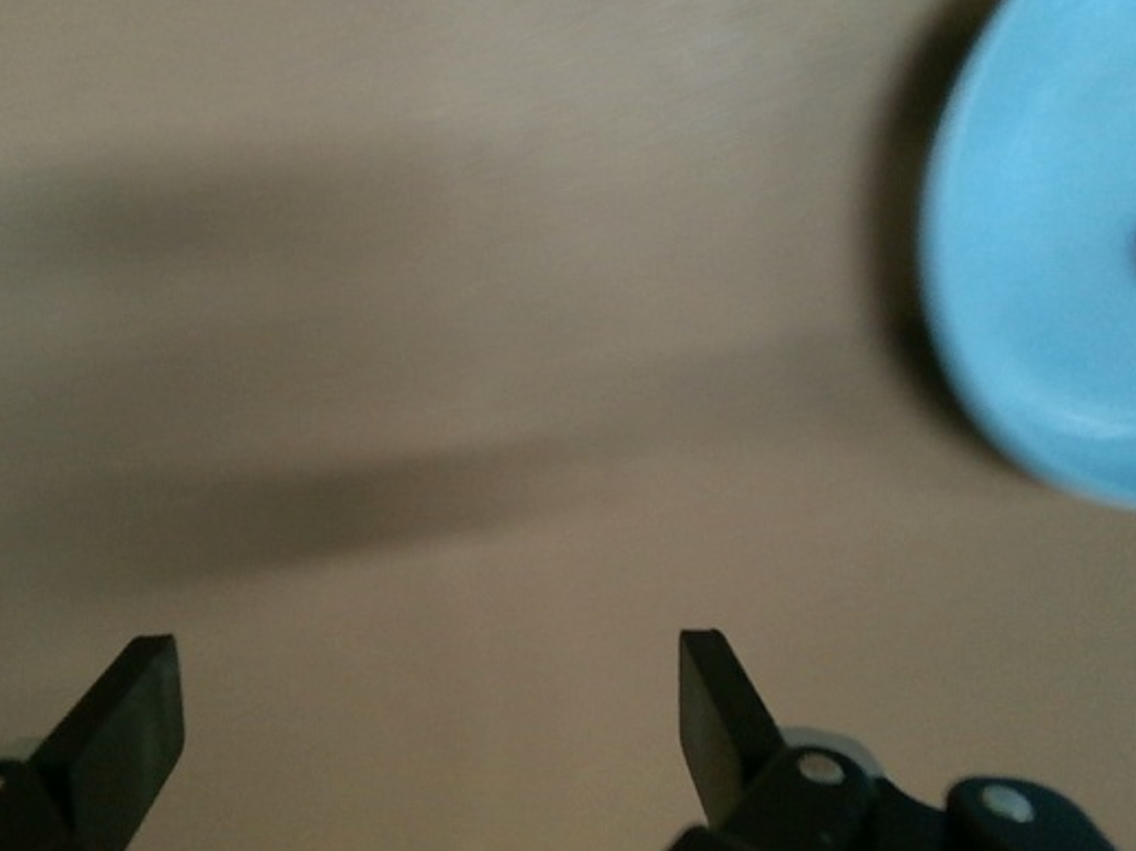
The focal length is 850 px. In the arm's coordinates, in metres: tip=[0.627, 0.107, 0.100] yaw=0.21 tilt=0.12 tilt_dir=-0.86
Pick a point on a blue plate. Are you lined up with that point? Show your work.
Blue plate: at (1055, 314)
Going straight down, the gripper lands at: (429, 453)
Error right in the picture ≈ 0.199 m
Error up in the picture ≈ 0.040 m
Picture right, in the arm's axes = (cos(yaw), sin(yaw)) = (cos(0.21), sin(0.21)) = (0.978, 0.208)
Picture up, in the arm's axes = (-sin(yaw), cos(yaw)) = (-0.208, 0.978)
Move = error right · picture right + error up · picture up = 0.199 · (0.978, 0.208) + 0.040 · (-0.208, 0.978) = (0.186, 0.081) m
Goal = tip + move = (0.627, 0.107) + (0.186, 0.081) = (0.813, 0.188) m
Length of the move = √(0.186² + 0.081²) = 0.203 m
Lined up (within 0.02 m)? 0.203 ≥ 0.02, so no
